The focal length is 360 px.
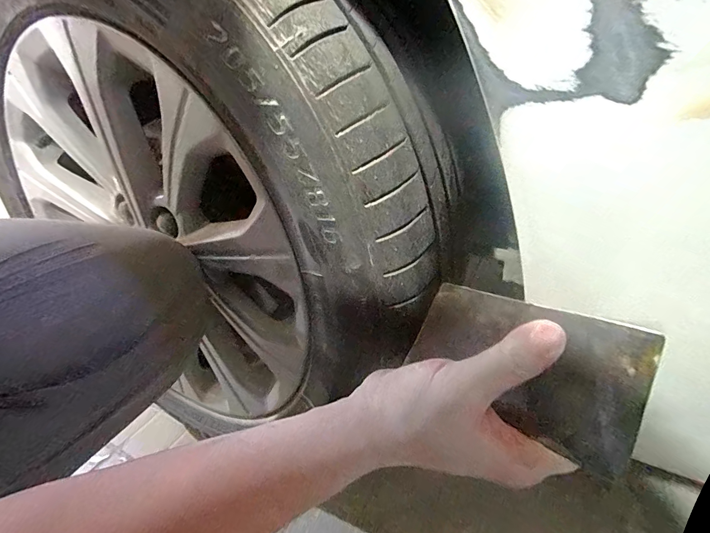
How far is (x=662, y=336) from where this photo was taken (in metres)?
0.160

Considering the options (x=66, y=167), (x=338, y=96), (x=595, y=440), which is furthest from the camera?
(x=66, y=167)

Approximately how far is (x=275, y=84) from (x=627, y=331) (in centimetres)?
22.3

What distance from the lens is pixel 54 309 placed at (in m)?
0.248

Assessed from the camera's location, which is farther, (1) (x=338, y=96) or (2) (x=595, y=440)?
(1) (x=338, y=96)

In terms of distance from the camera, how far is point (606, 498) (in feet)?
1.329

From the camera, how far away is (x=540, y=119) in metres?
0.138

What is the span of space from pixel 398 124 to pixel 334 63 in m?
0.053

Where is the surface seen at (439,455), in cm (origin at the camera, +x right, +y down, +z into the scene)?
(4.7, 10.4, 20.0)

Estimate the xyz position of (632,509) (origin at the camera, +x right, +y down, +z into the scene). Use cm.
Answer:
(30.0, 26.2, 39.2)

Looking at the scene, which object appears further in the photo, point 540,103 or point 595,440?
point 595,440

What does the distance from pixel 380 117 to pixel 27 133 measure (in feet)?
1.349

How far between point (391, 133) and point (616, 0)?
13.1 cm

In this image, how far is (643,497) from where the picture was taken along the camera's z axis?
0.399 metres

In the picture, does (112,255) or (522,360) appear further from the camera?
(112,255)

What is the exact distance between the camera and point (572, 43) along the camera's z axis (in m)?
0.121

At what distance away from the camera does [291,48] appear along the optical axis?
0.674 feet

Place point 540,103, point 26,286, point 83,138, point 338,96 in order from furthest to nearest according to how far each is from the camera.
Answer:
point 83,138, point 26,286, point 338,96, point 540,103

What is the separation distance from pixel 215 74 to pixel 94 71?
152 mm

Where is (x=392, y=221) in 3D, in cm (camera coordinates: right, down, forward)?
(2.4, -2.9, 23.3)

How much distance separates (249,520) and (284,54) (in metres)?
0.250

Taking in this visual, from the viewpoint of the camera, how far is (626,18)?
11.2 cm

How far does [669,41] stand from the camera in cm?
11.1
